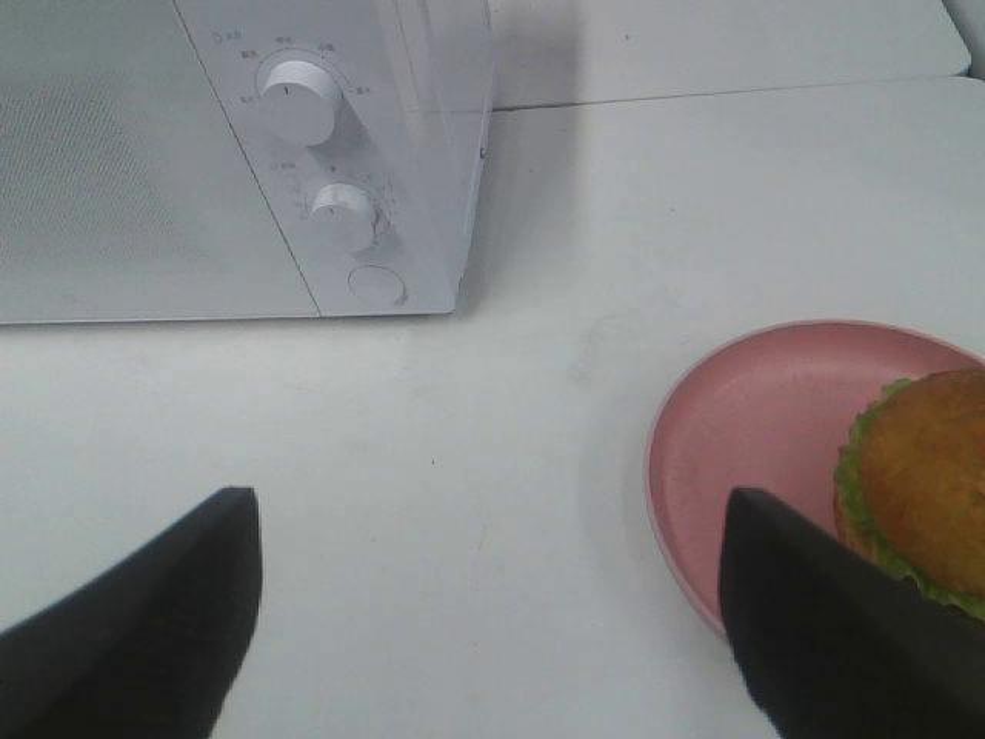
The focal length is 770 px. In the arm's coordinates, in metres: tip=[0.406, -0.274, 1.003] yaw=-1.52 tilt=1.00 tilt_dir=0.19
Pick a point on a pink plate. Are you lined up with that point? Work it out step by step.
Pink plate: pixel (754, 445)
Spot straight below the gripper: below the picture
Gap right in the picture ≈ 0.093 m
Gap up in the picture ≈ 0.150 m
Picture right, in the arm's axes = (cos(yaw), sin(yaw)) = (cos(-1.52), sin(-1.52)) = (0.051, -0.999)
Picture up, in the arm's axes = (-sin(yaw), cos(yaw)) = (0.999, 0.051)
Move = gap right × picture right + gap up × picture up = 0.093 × (0.051, -0.999) + 0.150 × (0.999, 0.051) = (0.155, -0.085) m
Target = tip + move = (0.406, -0.274) + (0.155, -0.085) = (0.561, -0.359) m
Distance to move = √(0.155² + (-0.085)²) = 0.177 m
Lined up (within 0.02 m)? 0.177 ≥ 0.02, so no
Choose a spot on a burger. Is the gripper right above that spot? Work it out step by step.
Burger: pixel (930, 478)
Spot straight below the gripper: below the picture
Gap right in the picture ≈ 0.139 m
Gap up in the picture ≈ 0.087 m
Picture right, in the arm's axes = (cos(yaw), sin(yaw)) = (cos(-1.52), sin(-1.52)) = (0.051, -0.999)
Picture up, in the arm's axes = (-sin(yaw), cos(yaw)) = (0.999, 0.051)
Move = gap right × picture right + gap up × picture up = 0.139 × (0.051, -0.999) + 0.087 × (0.999, 0.051) = (0.094, -0.134) m
Target = tip + move = (0.406, -0.274) + (0.094, -0.134) = (0.500, -0.408) m
Distance to move = √(0.094² + (-0.134)²) = 0.164 m
Lined up (within 0.02 m)? 0.164 ≥ 0.02, so no
